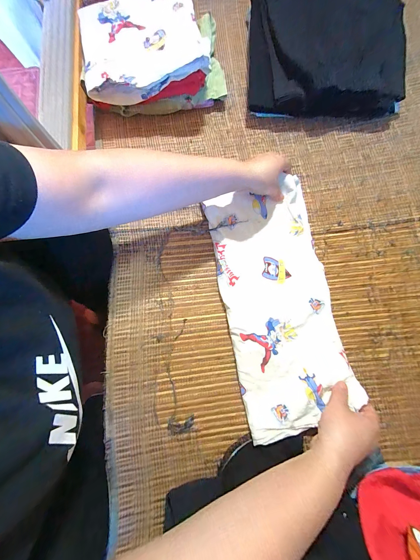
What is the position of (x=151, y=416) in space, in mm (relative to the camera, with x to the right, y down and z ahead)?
(-91, 200, 372)

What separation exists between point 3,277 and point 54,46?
500 millimetres

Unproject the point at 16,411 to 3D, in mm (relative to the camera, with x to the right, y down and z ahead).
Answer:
(-166, 109, 200)

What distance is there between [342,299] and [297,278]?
84mm

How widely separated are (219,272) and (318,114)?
35.0 centimetres

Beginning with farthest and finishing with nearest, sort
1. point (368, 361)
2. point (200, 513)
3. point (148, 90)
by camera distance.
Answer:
point (368, 361) → point (148, 90) → point (200, 513)

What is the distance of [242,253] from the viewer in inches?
15.84

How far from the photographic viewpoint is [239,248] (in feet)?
1.316

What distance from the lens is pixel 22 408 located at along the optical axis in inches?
8.06

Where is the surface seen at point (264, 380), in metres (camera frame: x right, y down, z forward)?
(0.080, 0.148, 0.387)

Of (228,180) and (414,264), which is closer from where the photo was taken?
(228,180)

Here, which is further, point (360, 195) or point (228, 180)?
point (360, 195)

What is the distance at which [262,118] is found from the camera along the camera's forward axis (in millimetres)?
428

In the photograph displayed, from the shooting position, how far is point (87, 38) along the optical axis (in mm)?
339

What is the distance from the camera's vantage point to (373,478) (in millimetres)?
378

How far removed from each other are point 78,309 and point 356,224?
73.4 cm

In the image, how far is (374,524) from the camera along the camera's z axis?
0.357 meters

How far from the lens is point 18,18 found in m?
0.615

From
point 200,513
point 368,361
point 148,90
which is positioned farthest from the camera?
point 368,361

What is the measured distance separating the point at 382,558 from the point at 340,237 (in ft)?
1.350

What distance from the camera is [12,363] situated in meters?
0.196

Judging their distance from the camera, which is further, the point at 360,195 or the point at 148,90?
the point at 360,195

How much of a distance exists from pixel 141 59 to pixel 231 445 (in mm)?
618
